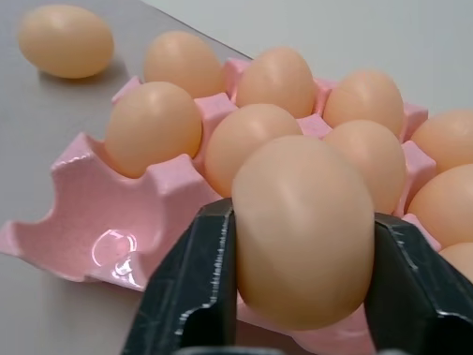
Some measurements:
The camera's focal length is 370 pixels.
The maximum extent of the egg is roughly 0.046 m.
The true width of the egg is 0.030 m.
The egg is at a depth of 0.082 m.
